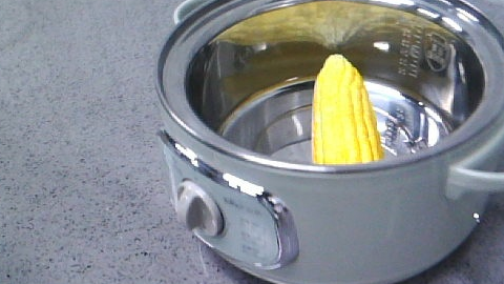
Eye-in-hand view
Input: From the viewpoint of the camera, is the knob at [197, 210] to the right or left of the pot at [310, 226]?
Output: left
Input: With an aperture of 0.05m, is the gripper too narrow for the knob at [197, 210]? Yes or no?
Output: no
